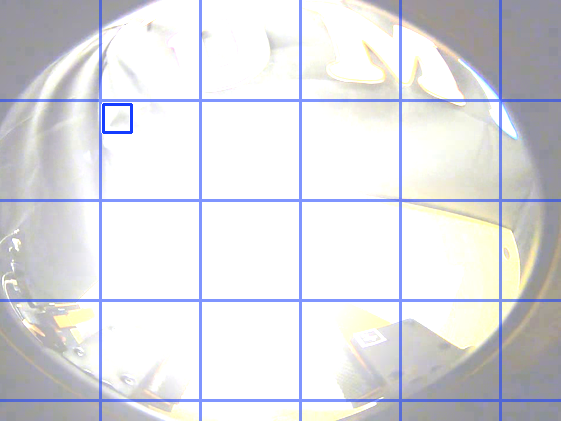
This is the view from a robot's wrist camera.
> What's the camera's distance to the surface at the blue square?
387 mm
